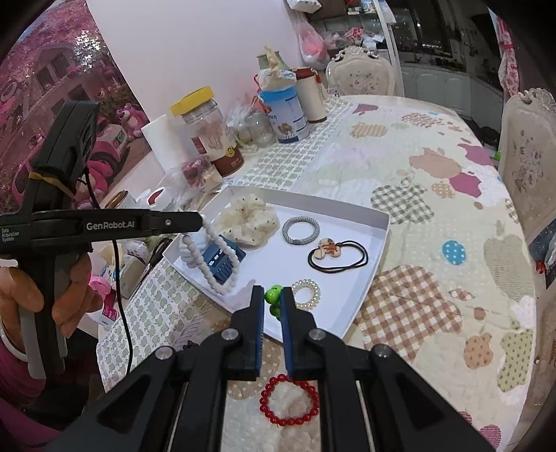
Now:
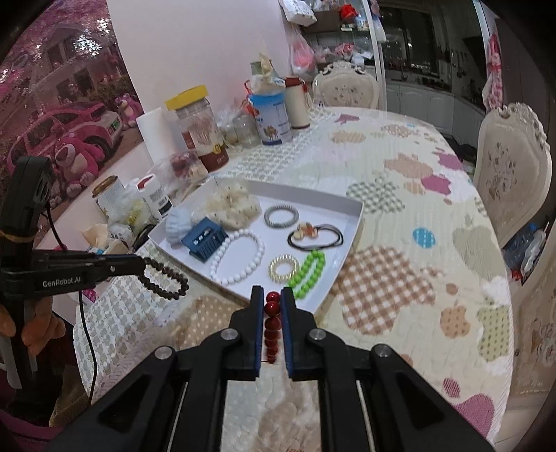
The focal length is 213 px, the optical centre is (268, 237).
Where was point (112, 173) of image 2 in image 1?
[122, 188]
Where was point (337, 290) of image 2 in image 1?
[360, 319]
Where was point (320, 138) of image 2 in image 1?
[339, 133]
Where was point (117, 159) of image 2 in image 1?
[126, 172]
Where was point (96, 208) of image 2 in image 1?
hidden
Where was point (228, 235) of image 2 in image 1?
[245, 254]
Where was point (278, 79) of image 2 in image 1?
[287, 72]
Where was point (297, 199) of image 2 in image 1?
[317, 210]
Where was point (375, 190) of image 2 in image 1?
[402, 195]
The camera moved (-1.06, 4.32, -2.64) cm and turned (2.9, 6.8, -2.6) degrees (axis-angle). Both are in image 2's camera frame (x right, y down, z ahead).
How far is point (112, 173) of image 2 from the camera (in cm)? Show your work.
Same point in image 1: (122, 188)
Lens distortion: too large to triangulate
Depth by eye: about 44.4 cm
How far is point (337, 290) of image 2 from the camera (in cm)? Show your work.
Same point in image 1: (360, 319)
Lens distortion: too large to triangulate
Depth by eye: about 24.9 cm
